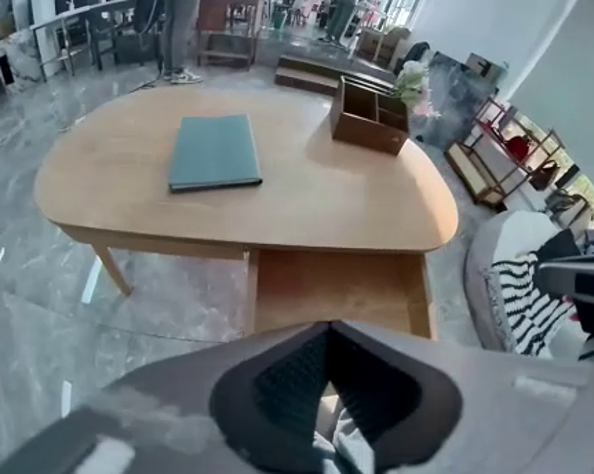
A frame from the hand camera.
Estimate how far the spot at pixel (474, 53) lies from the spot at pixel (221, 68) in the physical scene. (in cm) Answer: 260.8
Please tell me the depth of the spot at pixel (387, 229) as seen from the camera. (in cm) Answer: 34.1
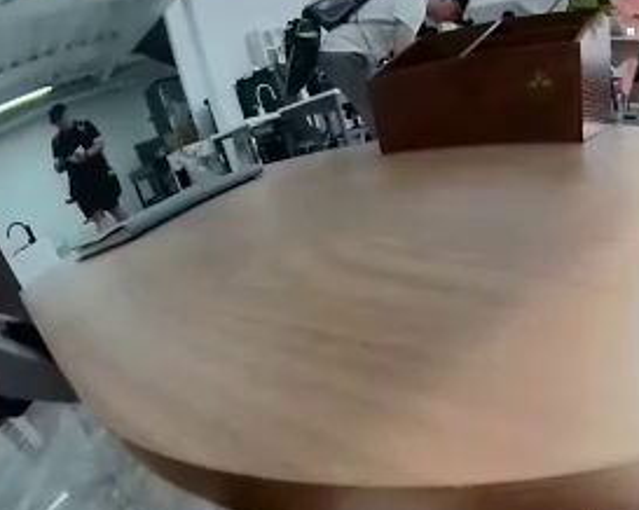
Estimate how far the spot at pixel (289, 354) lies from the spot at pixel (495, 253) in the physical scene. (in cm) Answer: 5.0
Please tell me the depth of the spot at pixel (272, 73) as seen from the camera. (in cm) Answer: 382.8
